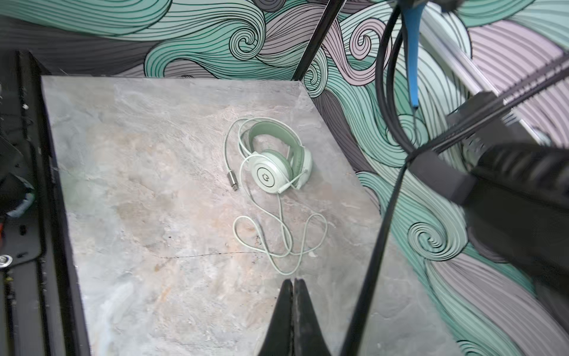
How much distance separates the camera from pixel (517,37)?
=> It's about 38.9 cm away.
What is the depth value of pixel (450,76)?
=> Looks like 48.4 cm.
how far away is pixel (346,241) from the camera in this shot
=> The depth is 56.7 cm.
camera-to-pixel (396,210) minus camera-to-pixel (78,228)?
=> Estimated 32.5 cm.
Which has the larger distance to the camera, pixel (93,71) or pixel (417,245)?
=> pixel (417,245)
